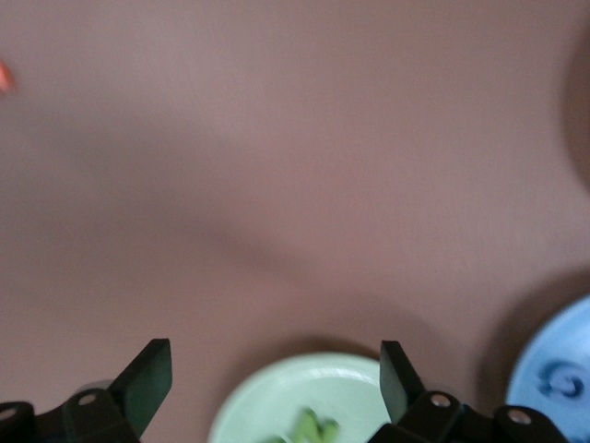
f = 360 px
[request] Estimate how far the blue plate at <549, 382> sits to the left or right of the gripper tips.
[reply] 19.4 cm right
[request] Tell me how much farther the gripper must advance to line up with the blue plate at <549, 382>.
[reply] approximately 9.0 cm
[request] Vertically, in the tool's frame, how far is it from the tool tip's line to the blue plate at <549, 382>?
[reply] 6.0 cm down
